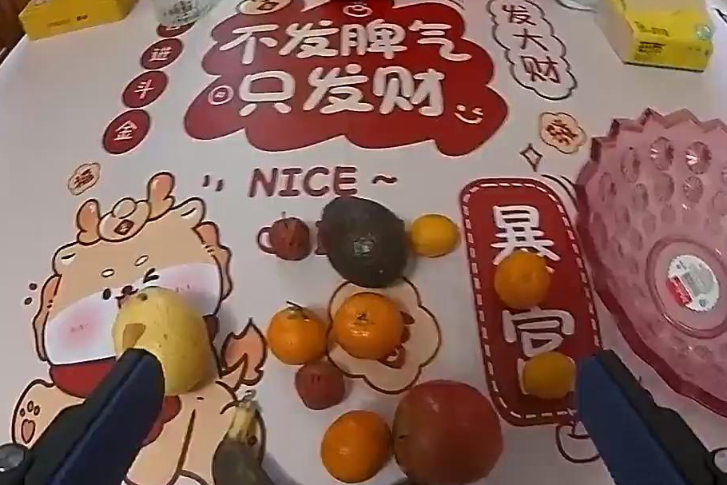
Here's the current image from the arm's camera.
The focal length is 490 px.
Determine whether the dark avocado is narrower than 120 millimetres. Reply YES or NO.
YES
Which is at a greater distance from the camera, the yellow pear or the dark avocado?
The dark avocado
